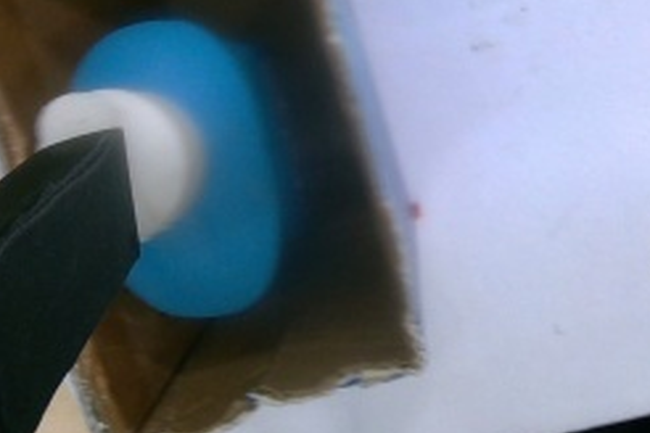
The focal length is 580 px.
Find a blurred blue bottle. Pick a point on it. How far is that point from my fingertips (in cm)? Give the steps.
Where the fingertips would meet: at (390, 170), depth ≈ 11.4 cm
Blurred blue bottle: at (191, 172), depth ≈ 11.5 cm
Forward = object depth − fingertip depth = 11.5 − 11.4 = 0.1 cm
Right of the fingertips ≈ -4.0 cm
Down from the fingertips ≈ 0.1 cm
Straight-line distance = √(forward² + right² + down²) = √(0.1² + (-4.0)² + 0.1²) = 4.0 cm
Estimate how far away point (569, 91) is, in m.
0.30
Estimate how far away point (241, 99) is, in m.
0.14
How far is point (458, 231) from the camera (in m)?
0.31
